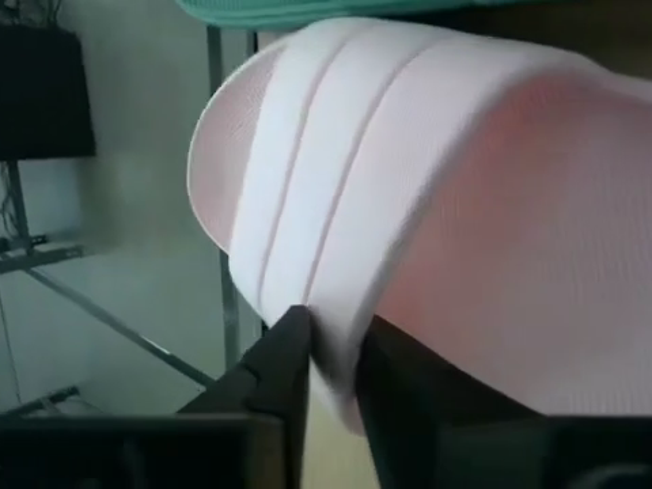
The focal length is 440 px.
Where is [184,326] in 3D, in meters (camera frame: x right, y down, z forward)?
(-0.655, 0.379, 1.974)

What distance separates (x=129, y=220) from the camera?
209.7 cm

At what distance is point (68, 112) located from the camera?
6.729 feet

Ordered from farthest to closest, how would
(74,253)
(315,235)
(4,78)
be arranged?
(74,253) → (4,78) → (315,235)

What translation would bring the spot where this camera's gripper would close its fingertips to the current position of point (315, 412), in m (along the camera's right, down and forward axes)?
(-0.006, 0.057, 0.090)

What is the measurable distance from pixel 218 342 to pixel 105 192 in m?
1.046

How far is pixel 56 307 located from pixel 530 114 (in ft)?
11.299

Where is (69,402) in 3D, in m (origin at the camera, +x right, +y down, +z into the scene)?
(-1.821, 1.127, 2.959)

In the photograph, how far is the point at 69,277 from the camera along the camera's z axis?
2.709 metres

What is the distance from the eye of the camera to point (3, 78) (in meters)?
1.824

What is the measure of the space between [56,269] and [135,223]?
1.212m

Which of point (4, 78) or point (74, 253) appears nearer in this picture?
point (4, 78)

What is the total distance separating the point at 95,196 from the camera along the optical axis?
89.39 inches

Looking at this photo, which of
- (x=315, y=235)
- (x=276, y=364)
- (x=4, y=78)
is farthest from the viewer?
(x=4, y=78)

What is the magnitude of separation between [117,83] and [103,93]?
136mm

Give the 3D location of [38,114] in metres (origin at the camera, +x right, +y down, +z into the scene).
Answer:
(-1.351, -0.611, 1.954)

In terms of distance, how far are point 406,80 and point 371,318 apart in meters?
0.049

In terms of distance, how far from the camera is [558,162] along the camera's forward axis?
12.2cm

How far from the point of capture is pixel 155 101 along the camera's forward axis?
1.791 m

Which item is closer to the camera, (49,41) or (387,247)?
(387,247)

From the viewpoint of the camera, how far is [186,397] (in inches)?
80.55

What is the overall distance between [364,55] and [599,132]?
0.206 ft

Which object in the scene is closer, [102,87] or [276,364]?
[276,364]

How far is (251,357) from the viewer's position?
0.247 feet

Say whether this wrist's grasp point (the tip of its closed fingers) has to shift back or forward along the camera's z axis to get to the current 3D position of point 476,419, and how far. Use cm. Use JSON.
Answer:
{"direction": "back", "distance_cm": 5.1}

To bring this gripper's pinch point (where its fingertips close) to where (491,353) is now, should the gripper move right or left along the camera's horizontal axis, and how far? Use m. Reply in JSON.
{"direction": "right", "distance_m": 0.050}

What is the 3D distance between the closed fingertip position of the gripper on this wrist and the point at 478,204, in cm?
5.9
